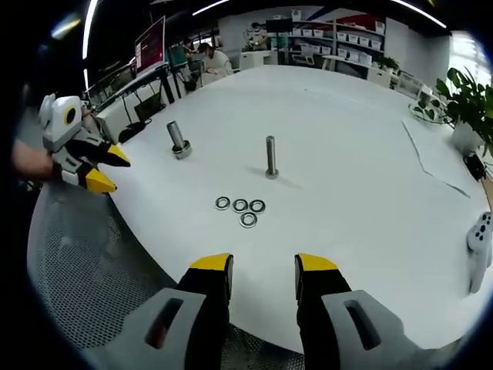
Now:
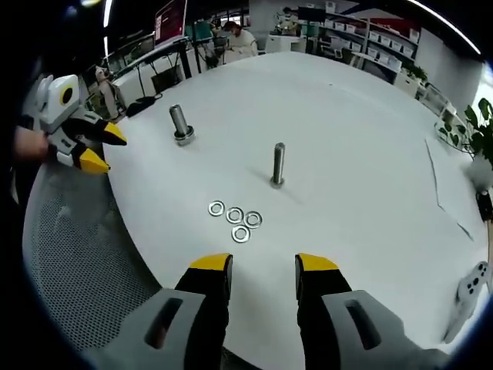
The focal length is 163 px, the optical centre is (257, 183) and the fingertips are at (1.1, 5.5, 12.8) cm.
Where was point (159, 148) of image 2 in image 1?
[159, 164]
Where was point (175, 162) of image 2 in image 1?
[175, 173]
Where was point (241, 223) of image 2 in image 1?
[247, 211]
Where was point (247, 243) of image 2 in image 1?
[254, 228]
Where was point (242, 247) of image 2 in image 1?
[248, 233]
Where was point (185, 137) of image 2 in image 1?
[182, 150]
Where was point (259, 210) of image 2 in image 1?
[261, 198]
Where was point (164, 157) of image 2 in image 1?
[165, 171]
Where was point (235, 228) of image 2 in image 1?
[242, 216]
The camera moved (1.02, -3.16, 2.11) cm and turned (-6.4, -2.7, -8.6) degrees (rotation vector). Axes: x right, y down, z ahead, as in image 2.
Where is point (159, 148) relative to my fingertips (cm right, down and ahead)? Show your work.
In image 1: (159, 164)
Lens distortion: noticeable, but triangulation still works here
With the camera's turn undone = (159, 164) rotated by (6.4, 2.7, 8.6) degrees = (172, 132)
Parallax in y = 132 - 148 = -16 px
Pixels from centre = 132 - 183 = -51 px
Depth = (focal length * move down - pixels from centre * move ahead) / parallax = (163 * (-3.16) - (-51) * 2.11) / (-16) = (-515.08 - (-107.61)) / (-16) = -407.47 / (-16) = 25.5 cm
Right of the camera ≈ -17.9 cm
Down from the camera ≈ -6.5 cm
Offset = (right, down, depth) - fingertips = (-17.9, -6.5, 25.5) - (1.1, 5.5, 12.8) = (-19.0, -12.0, 12.7) cm
Would closing now pinch that exact spot? no
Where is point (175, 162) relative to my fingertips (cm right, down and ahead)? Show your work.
In image 1: (175, 173)
Lens distortion: small
With the camera's turn undone = (175, 173) rotated by (6.4, 2.7, 8.6) degrees = (187, 143)
Parallax in y = 143 - 162 = -19 px
Pixels from centre = 143 - 183 = -40 px
Depth = (focal length * move down - pixels from centre * move ahead) / parallax = (163 * (-3.16) - (-40) * 2.11) / (-19) = (-515.08 - (-84.4)) / (-19) = -430.68 / (-19) = 22.7 cm
Right of the camera ≈ -12.6 cm
Down from the camera ≈ -3.3 cm
Offset = (right, down, depth) - fingertips = (-12.6, -3.3, 22.7) - (1.1, 5.5, 12.8) = (-13.7, -8.8, 9.9) cm
Would closing now pinch that exact spot? no
